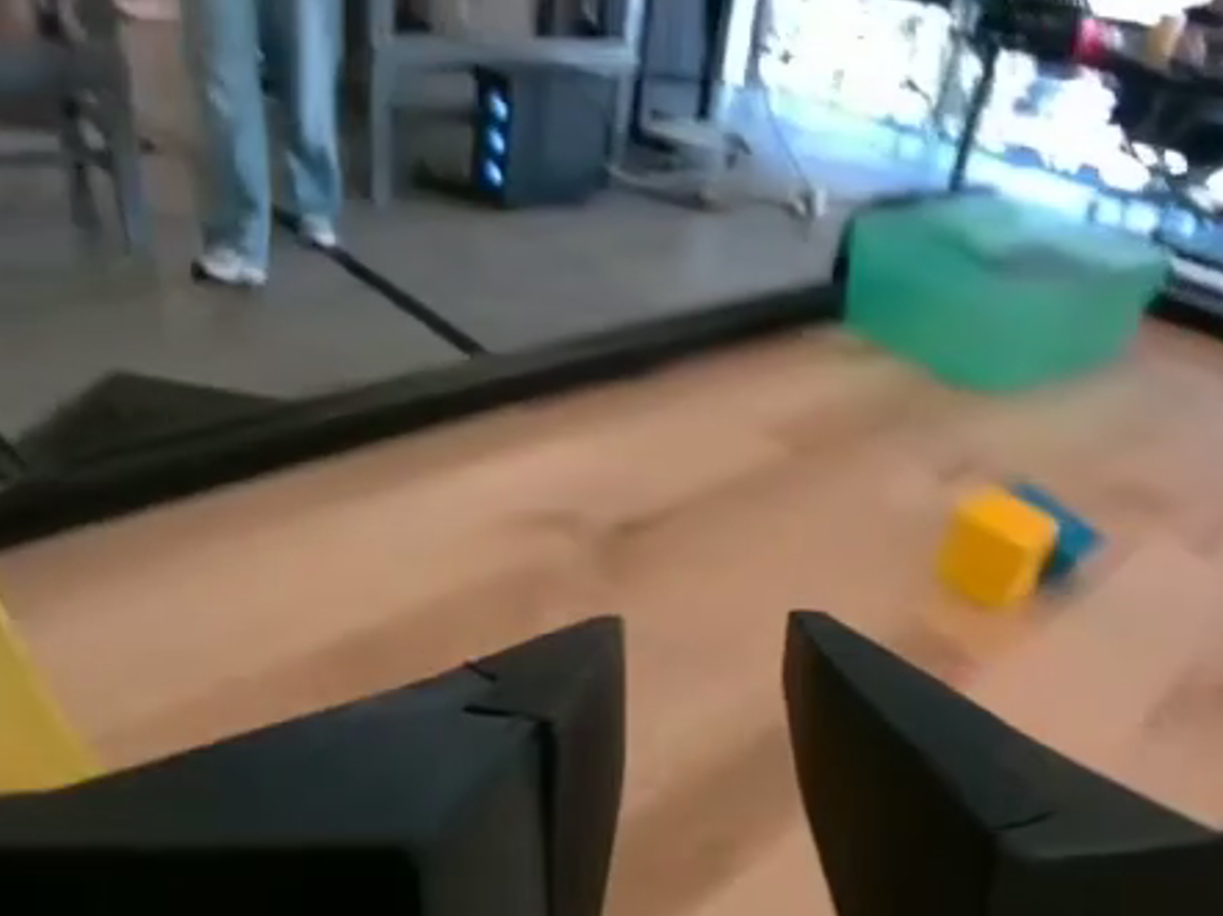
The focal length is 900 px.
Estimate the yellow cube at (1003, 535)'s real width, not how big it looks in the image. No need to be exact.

3 centimeters

